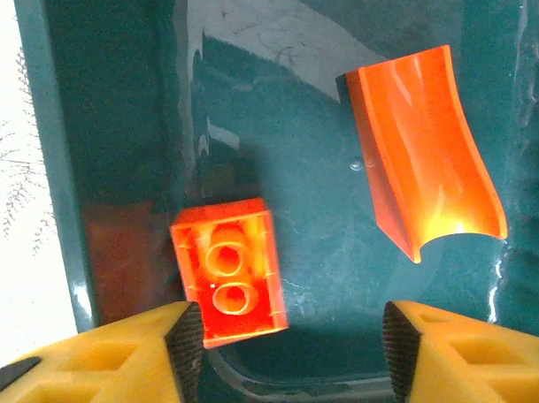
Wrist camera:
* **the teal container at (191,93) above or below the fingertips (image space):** Above
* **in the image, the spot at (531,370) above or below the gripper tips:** Below
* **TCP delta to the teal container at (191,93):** Left: 3.7 centimetres / up: 4.9 centimetres / forward: 6.2 centimetres
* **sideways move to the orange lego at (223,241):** Left: 2.4 centimetres
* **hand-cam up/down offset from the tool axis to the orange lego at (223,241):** Up: 0.4 centimetres
